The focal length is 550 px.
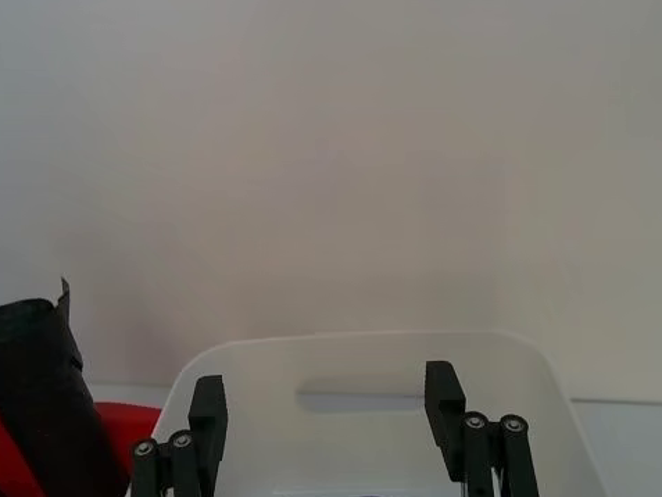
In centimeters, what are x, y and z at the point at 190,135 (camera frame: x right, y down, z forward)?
(-8.6, -7.0, 33.1)

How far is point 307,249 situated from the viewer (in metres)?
0.364

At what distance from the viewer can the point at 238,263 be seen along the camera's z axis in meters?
0.379

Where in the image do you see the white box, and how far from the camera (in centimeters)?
[357,363], 31.7 centimeters

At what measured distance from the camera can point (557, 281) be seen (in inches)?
13.82

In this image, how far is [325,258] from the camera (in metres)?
0.366

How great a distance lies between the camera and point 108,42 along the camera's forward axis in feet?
1.002

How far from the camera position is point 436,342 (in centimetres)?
30.6

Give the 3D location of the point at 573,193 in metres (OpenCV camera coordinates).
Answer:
(0.140, -0.032, 0.318)

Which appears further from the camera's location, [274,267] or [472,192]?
[274,267]

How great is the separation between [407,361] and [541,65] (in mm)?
175

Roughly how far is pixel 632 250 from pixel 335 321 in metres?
0.195

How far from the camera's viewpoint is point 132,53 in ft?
1.008

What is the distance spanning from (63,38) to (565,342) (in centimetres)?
37.3

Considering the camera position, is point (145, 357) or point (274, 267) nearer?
point (274, 267)

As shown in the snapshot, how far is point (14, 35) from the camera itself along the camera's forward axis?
31.1cm

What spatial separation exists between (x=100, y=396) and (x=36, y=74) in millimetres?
264

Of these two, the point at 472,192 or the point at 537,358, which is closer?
the point at 537,358
